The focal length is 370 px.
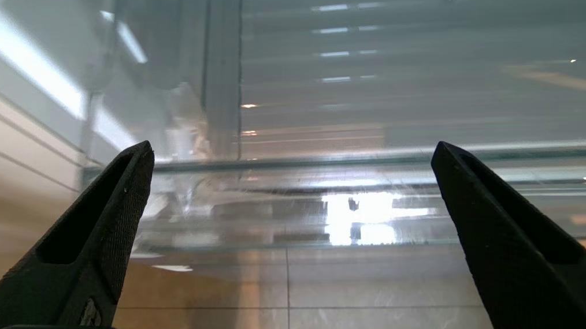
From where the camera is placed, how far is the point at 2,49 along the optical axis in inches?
6.71

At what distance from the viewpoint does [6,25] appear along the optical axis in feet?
0.526

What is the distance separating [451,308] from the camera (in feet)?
3.320

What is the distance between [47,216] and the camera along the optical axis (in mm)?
481

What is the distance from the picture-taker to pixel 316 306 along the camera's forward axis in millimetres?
1017

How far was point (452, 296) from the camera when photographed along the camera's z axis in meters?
1.021

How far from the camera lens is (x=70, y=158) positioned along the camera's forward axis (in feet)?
1.060
